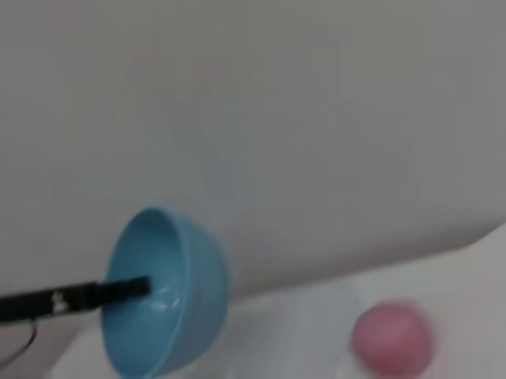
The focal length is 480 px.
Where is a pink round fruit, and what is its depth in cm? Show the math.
Position in the image: (392, 341)
Opposite edges: (352, 337), (433, 342)
Apparent size = sqrt((433 - 352)^2 + (342 - 337)^2) = 81 px
Physical size: about 6.4 cm
Depth = focal length * physical size / apparent size = 480 * 6.4 / 81 = 37.9 cm
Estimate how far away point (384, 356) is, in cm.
37.7
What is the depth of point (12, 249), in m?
0.756
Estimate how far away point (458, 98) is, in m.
0.390
